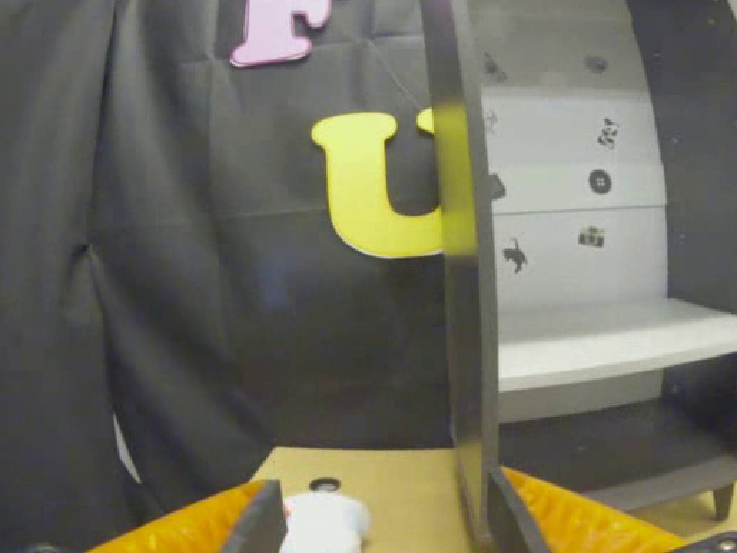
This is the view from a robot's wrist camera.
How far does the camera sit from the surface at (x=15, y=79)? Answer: 64.9 centimeters
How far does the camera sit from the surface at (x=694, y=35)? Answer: 44.7 centimeters
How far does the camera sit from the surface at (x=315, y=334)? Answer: 90.6 centimeters
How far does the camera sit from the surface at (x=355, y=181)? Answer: 86.9 centimeters
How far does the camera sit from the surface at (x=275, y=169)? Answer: 89.9 centimeters
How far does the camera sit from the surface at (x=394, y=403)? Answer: 91.8 centimeters
